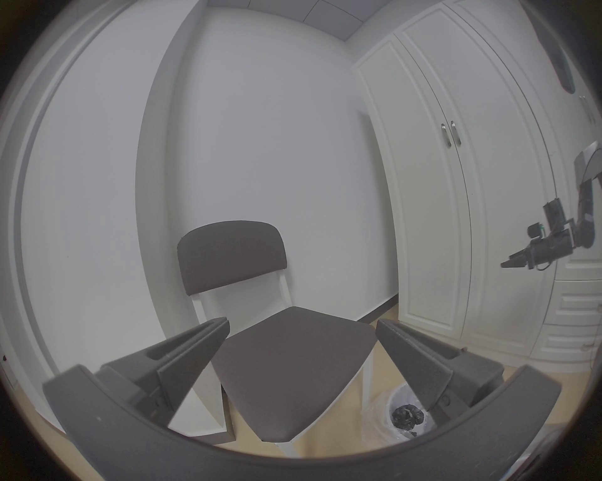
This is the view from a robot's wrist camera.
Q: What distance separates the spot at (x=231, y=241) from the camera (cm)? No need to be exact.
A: Depth: 51 centimetres.
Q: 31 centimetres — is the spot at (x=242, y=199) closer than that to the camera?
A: No.
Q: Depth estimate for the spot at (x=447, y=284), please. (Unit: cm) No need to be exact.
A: It's about 60 centimetres away.
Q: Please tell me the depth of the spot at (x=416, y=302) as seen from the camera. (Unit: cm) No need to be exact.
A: The camera is 76 centimetres from the spot at (x=416, y=302).
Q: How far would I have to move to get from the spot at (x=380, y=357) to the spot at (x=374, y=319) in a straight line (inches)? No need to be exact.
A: roughly 15 inches
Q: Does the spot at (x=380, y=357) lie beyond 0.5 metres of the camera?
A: Yes.
